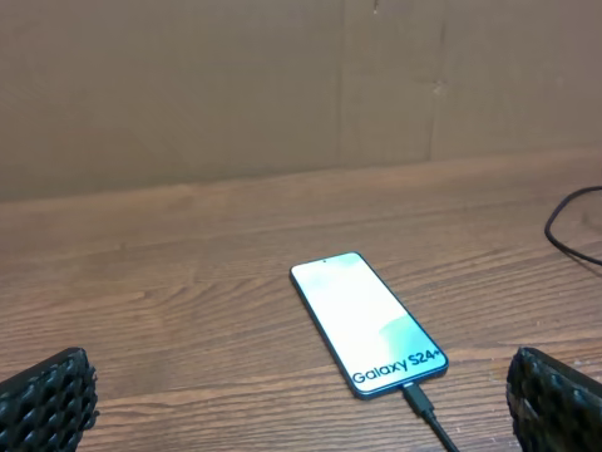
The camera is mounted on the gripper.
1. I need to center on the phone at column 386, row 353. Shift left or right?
Confirmed: right.
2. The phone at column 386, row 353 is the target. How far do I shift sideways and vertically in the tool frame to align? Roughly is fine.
Shift 7 cm right and 15 cm down.
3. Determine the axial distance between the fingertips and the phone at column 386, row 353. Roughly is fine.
Something like 16 cm.
